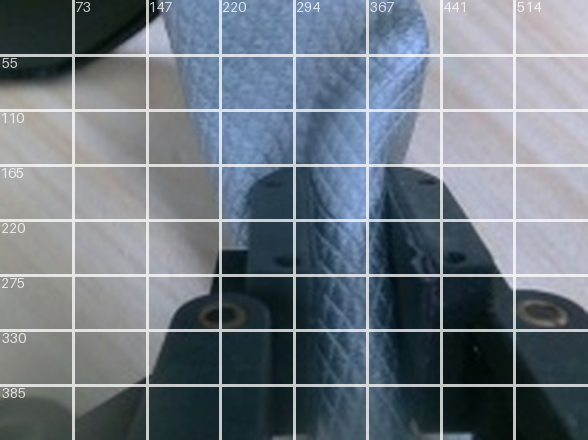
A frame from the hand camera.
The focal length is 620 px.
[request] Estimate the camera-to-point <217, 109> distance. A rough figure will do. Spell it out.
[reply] eleven centimetres
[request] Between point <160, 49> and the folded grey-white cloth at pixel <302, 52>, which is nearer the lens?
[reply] the folded grey-white cloth at pixel <302, 52>
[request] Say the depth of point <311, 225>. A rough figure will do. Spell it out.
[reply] nine centimetres
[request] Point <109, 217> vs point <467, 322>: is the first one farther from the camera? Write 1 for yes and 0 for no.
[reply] 1
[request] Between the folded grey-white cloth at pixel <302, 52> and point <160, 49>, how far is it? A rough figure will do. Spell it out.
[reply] four centimetres
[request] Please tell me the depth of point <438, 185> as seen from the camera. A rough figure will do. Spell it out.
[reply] ten centimetres
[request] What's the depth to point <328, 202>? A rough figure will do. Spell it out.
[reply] ten centimetres
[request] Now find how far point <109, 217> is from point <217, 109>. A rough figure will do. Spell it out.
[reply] four centimetres
